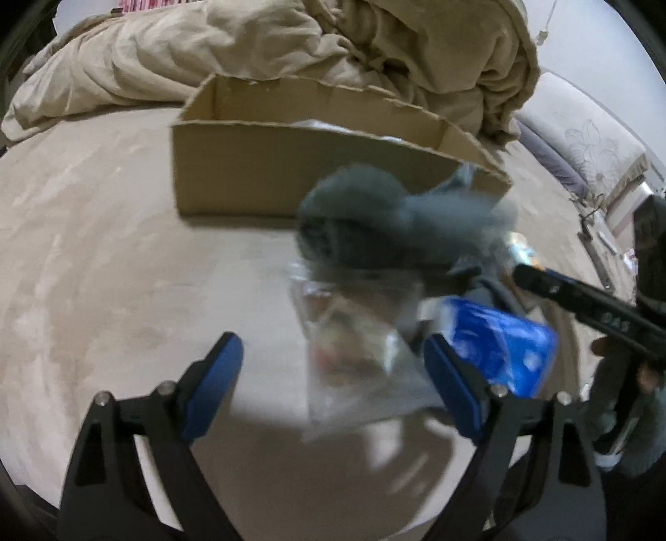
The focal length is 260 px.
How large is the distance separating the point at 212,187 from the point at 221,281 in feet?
0.175

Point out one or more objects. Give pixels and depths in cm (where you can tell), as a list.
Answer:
- clear bag (354, 346)
- box (291, 175): 13.3 cm
- blue packet (500, 346): 10.0 cm
- grey gloves (375, 225)
- bed (104, 271)

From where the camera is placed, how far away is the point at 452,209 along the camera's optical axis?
4.07 inches

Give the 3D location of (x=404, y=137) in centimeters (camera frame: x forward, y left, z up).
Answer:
(24.2, -7.9, 14.3)

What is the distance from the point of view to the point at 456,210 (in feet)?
0.339

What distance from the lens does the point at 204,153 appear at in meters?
0.108

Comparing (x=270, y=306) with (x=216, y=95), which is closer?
(x=270, y=306)

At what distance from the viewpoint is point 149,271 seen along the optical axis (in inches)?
4.58

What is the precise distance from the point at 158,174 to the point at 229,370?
6.55 inches

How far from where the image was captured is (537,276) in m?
0.139

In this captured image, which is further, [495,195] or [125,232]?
[495,195]

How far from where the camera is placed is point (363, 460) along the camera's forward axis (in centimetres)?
9.9

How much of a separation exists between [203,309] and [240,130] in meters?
0.089

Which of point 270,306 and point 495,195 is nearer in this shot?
point 270,306

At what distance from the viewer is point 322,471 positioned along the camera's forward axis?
9.2 cm

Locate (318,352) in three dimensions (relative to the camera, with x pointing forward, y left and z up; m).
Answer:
(0.114, 0.006, -0.038)

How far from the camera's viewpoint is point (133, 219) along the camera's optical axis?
0.429ft

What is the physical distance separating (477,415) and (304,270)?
0.108 metres
